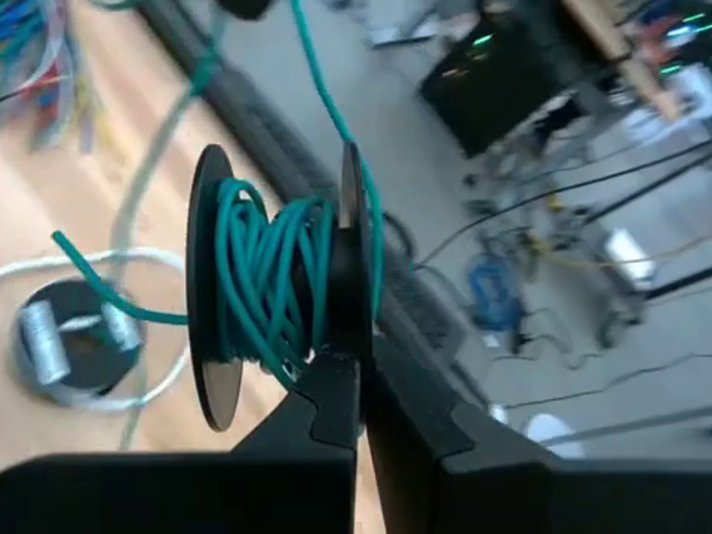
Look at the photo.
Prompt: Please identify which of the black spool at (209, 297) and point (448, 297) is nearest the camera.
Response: The black spool at (209, 297)

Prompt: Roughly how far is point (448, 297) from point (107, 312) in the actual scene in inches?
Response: About 63.5 inches

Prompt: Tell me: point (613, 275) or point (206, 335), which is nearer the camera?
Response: Point (206, 335)

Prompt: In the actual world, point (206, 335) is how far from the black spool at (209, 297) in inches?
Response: About 0.3 inches

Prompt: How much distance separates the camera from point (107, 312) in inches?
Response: About 11.0 inches

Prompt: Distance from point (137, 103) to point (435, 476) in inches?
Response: About 16.5 inches

